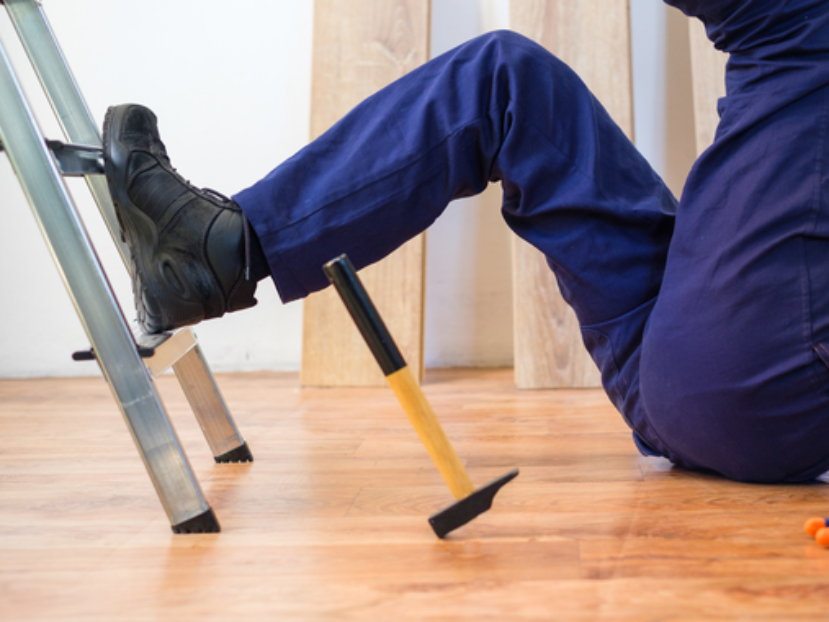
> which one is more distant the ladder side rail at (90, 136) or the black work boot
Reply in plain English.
The ladder side rail, it's more distant.
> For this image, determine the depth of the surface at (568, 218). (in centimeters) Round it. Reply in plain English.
It's roughly 120 cm from the lens.
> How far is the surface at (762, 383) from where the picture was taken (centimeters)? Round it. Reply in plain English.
About 114 cm.
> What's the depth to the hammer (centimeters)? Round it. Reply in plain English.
Roughly 107 cm from the viewpoint.
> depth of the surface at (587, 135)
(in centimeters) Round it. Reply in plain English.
Estimated at 119 cm.
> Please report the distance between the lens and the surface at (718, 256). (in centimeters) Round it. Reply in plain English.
Depth: 114 cm.
